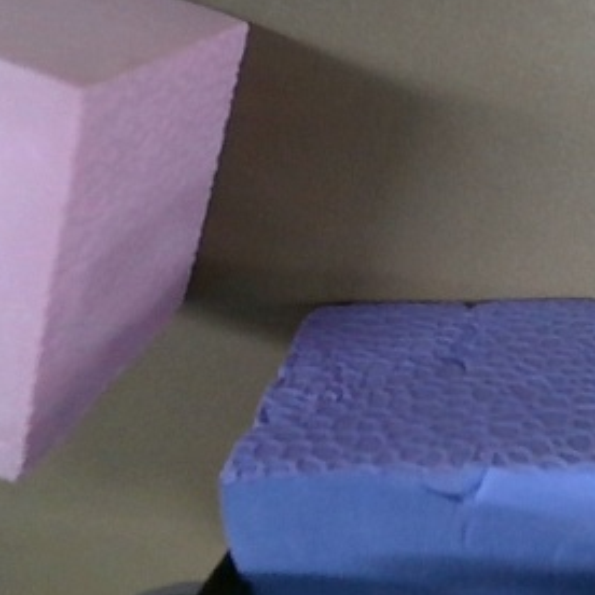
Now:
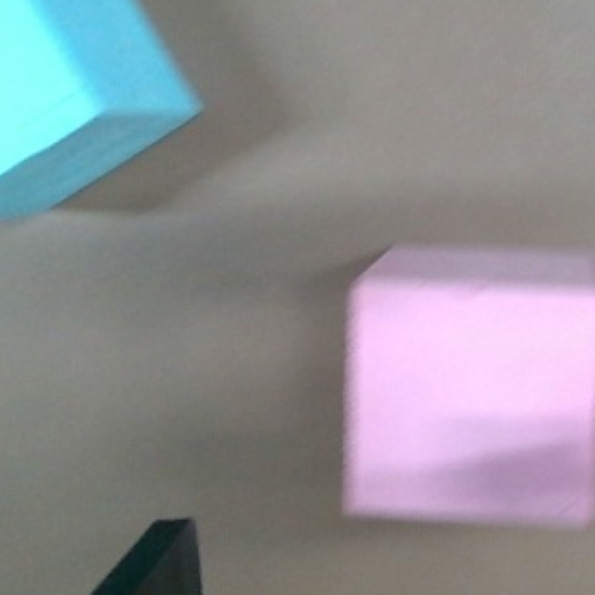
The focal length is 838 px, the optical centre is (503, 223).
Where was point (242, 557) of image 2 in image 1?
out of view
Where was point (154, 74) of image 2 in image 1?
out of view
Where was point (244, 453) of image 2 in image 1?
out of view
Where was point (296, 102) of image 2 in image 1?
out of view
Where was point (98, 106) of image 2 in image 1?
out of view
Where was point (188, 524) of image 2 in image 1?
on the gripper
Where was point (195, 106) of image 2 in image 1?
out of view
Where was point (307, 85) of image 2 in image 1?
out of view
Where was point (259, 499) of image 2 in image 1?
out of view
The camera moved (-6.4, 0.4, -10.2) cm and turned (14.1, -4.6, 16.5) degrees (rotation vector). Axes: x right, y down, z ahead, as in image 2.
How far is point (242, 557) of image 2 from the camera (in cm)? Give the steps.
In image 1: out of view, so can't triangulate
Estimated depth ≈ 27.8 cm
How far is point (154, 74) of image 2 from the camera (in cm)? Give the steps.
In image 1: out of view, so can't triangulate
Estimated depth ≈ 24.1 cm
